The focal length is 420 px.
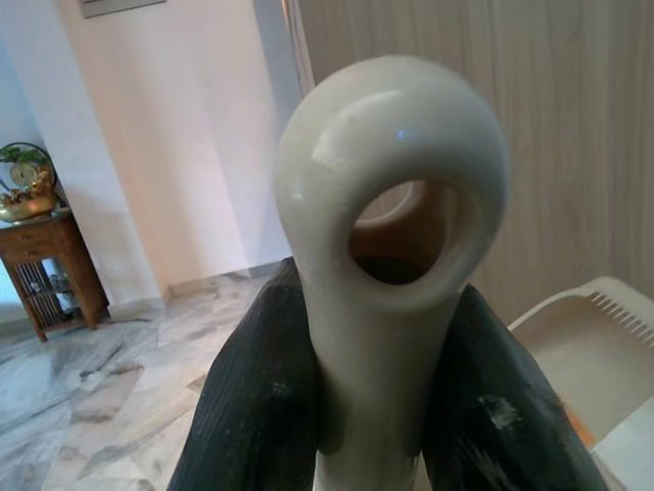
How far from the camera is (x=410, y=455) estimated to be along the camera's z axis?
7.6cm

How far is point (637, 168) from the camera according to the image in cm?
56.6

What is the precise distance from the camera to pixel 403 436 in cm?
7.1

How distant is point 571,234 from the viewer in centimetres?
58.7

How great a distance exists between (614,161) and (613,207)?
0.212 ft

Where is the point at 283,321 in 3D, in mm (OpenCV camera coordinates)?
(-7, 12, 62)

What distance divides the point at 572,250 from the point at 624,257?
0.270 ft

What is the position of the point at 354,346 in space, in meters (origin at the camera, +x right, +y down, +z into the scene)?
(0.003, 0.014, 0.059)

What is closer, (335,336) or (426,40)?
(335,336)

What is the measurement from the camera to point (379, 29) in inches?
19.21

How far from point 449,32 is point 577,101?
0.195 m

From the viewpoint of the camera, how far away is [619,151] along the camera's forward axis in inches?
21.99

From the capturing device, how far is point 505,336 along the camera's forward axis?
6.6cm

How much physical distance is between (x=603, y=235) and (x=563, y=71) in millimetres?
238

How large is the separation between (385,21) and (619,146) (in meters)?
0.356

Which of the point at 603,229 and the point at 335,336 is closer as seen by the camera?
the point at 335,336

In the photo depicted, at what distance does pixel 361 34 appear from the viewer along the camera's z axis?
1.599 feet

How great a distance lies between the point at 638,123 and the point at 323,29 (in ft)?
1.414

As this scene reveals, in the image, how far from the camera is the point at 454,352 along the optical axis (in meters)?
0.066

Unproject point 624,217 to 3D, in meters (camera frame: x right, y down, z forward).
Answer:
(0.415, -0.037, 0.585)

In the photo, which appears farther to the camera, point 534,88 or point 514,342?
point 534,88
